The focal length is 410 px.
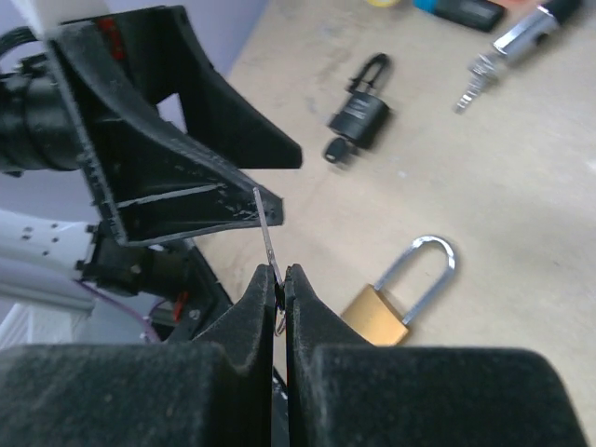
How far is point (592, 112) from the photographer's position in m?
0.283

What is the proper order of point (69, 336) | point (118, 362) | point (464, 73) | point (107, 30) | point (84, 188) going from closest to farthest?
point (118, 362) < point (107, 30) < point (464, 73) < point (84, 188) < point (69, 336)

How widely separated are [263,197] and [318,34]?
453 mm

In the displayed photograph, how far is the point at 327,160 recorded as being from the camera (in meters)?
0.434

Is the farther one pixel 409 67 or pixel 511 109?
pixel 409 67

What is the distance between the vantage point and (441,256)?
1.069ft

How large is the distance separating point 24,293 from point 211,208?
0.752m

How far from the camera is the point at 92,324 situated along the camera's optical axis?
0.800m

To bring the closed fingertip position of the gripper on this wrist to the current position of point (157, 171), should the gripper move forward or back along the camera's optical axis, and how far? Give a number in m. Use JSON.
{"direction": "forward", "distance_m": 0.039}

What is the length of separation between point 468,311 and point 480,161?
0.121 meters

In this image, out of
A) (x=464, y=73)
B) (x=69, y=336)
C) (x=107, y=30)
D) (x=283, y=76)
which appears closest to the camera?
(x=107, y=30)

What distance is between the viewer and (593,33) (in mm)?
300

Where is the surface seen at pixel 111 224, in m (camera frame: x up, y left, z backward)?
(-0.001, 0.090, -0.191)

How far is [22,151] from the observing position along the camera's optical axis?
0.211m

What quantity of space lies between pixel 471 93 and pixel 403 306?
0.634 ft

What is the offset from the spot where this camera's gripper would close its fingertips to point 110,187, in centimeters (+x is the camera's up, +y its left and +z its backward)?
(3.4, 7.9, -3.2)

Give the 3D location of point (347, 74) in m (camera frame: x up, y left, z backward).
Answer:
(0.178, -0.059, -0.490)

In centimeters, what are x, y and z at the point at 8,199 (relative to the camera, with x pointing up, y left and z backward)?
(4.2, 50.7, -68.7)

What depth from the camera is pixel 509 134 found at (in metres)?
0.320

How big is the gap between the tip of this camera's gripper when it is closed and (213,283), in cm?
40.7

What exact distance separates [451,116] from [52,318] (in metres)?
0.807

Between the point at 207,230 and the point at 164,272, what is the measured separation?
0.374 metres

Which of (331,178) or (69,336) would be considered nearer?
(331,178)

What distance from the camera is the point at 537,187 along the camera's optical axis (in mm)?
292

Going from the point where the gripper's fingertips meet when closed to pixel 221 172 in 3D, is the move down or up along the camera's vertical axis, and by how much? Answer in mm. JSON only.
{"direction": "up", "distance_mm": 41}

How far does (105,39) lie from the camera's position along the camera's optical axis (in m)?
0.183

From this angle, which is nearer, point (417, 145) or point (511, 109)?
point (511, 109)
